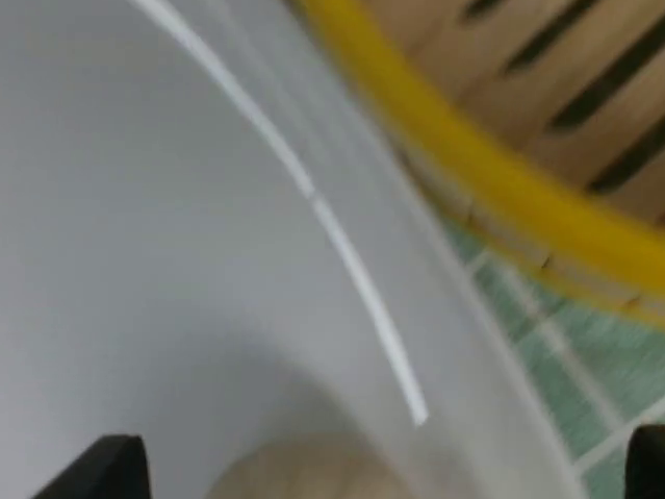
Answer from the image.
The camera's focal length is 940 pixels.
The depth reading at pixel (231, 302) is 22.6 cm.
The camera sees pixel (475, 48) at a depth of 19.7 cm.
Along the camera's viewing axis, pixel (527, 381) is 19.8 cm out.
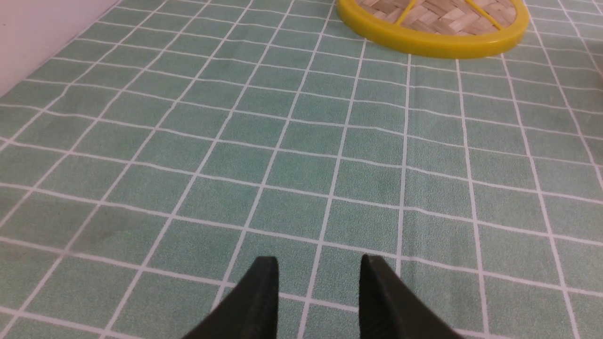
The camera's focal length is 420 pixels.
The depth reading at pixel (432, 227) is 28.4 cm.
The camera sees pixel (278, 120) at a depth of 36.0 cm.
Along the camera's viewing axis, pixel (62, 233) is 26.2 cm out.
